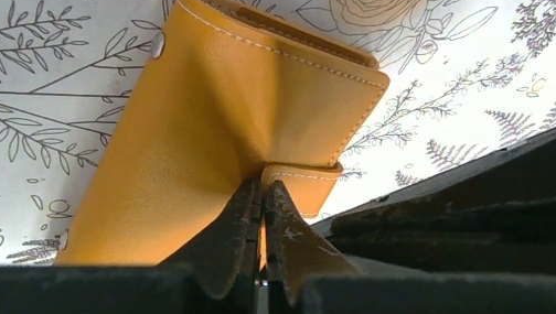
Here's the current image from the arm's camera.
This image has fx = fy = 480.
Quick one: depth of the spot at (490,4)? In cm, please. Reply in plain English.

The estimated depth of the spot at (490,4) from the camera is 16.2 cm.

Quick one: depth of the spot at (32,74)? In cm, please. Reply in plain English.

The estimated depth of the spot at (32,74) from the camera is 11.3 cm.

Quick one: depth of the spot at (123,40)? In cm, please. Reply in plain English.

The estimated depth of the spot at (123,40) from the camera is 11.7 cm.

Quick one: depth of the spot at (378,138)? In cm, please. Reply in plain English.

The estimated depth of the spot at (378,138) from the camera is 19.0 cm.

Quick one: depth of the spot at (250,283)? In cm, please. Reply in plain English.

The estimated depth of the spot at (250,283) from the camera is 7.7 cm.

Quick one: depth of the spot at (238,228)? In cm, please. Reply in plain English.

The estimated depth of the spot at (238,228) from the camera is 10.1 cm.

